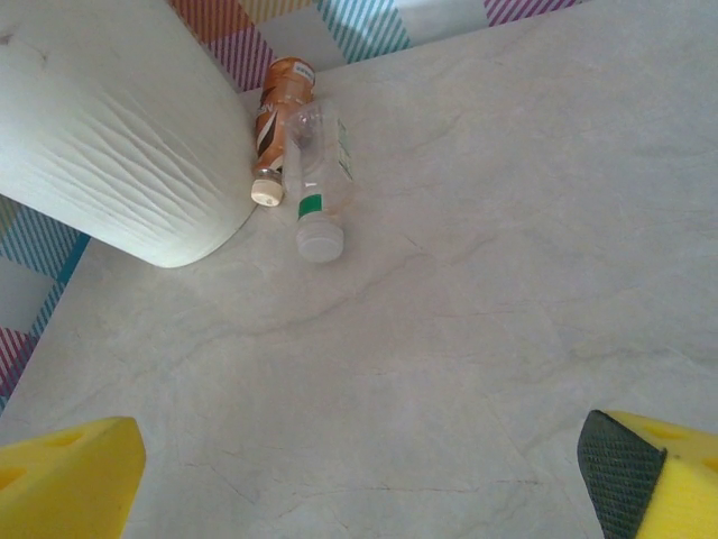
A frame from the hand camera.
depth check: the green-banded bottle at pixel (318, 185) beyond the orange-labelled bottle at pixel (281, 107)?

No.

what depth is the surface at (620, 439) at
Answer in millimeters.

79 millimeters.

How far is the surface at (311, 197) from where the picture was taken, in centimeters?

39.3 centimeters.

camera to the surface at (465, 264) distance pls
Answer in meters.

0.349 meters.

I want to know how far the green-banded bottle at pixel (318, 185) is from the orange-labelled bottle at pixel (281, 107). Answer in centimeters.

13.0 centimeters.

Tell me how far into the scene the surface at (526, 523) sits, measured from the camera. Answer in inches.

10.1 inches.

